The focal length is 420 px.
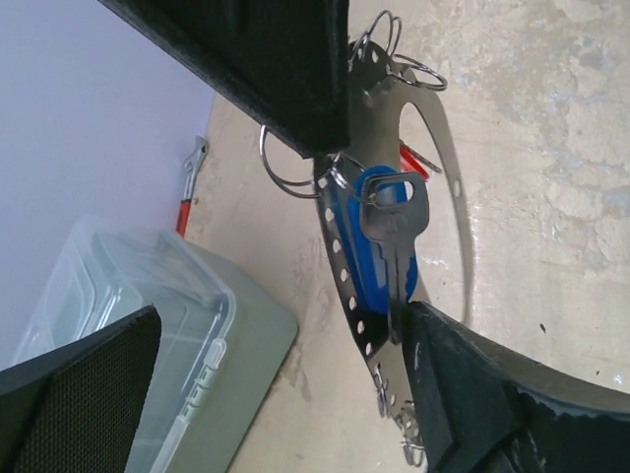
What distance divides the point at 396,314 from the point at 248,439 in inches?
16.48

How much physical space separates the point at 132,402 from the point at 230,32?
0.099 meters

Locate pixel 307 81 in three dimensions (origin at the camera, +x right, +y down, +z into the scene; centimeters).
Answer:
(-0.2, -3.3, 9.1)

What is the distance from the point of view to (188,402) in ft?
1.271

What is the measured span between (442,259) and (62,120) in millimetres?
604

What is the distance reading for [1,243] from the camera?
56.8cm

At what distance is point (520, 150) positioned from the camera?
14.35 inches

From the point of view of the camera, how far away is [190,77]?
82.5 cm

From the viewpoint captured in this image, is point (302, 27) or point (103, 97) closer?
point (302, 27)

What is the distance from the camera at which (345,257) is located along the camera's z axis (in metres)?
0.119

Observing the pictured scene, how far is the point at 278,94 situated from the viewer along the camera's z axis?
90 millimetres

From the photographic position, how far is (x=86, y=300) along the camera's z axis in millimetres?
359

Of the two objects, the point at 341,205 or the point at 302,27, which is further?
the point at 341,205

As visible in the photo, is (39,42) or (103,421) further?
(39,42)

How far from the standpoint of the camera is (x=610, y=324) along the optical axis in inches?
11.22

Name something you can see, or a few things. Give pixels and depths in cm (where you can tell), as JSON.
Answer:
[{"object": "keyring", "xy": [346, 180]}, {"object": "blue tag", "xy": [366, 258], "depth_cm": 12.0}]

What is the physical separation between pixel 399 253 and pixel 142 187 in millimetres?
689

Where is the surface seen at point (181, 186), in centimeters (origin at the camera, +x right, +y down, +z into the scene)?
(-24.8, -9.2, 78.3)
